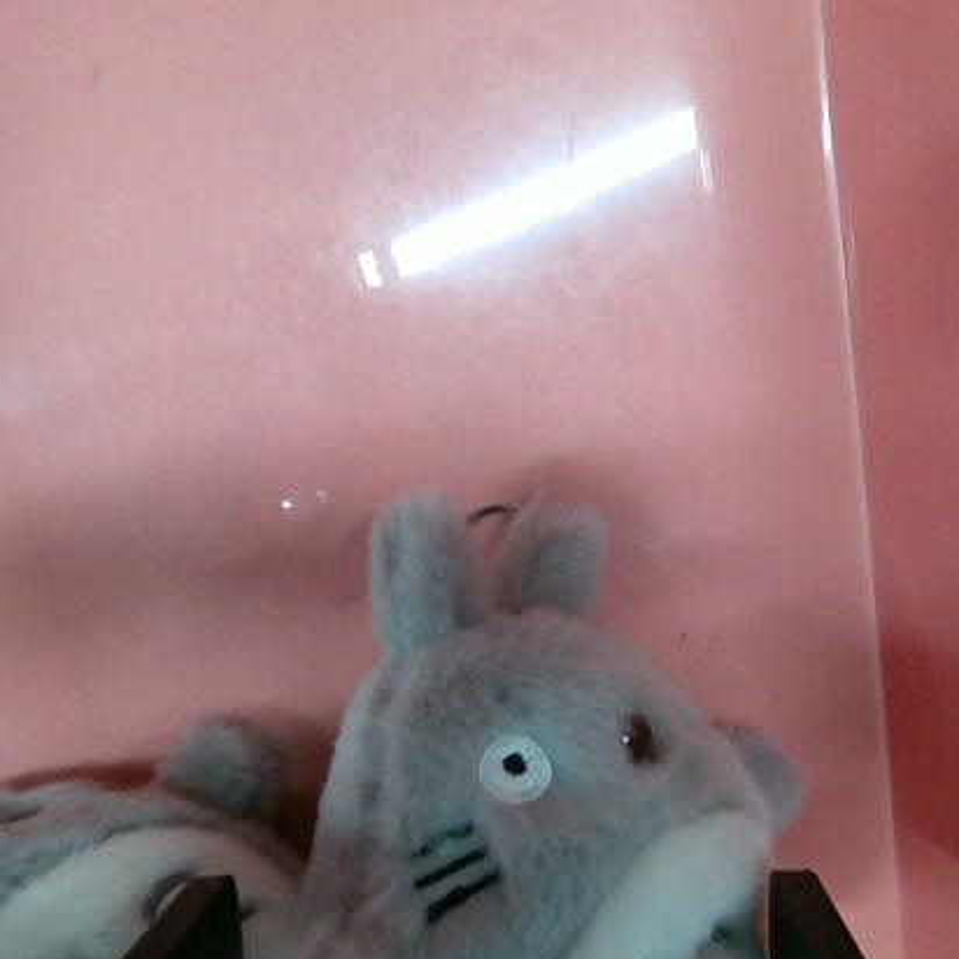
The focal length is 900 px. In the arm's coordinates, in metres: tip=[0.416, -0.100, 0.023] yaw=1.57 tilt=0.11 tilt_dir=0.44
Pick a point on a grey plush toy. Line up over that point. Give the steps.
Grey plush toy: pixel (524, 908)
Spot straight below the gripper: (504, 890)
Error right in the picture ≈ 0.004 m
Error up in the picture ≈ 0.019 m
Picture right, in the arm's axes = (cos(yaw), sin(yaw)) = (cos(1.57), sin(1.57)) = (0.001, 1.000)
Picture up, in the arm's axes = (-sin(yaw), cos(yaw)) = (-1.000, 0.001)
Move = error right × picture right + error up × picture up = 0.004 × (0.001, 1.000) + 0.019 × (-1.000, 0.001) = (-0.019, 0.004) m
Goal = tip + move = (0.416, -0.100) + (-0.019, 0.004) = (0.397, -0.096) m
Distance to move = √((-0.019)² + 0.004²) = 0.019 m
Lined up before the move (within 0.02 m)? 0.019 < 0.02, so yes
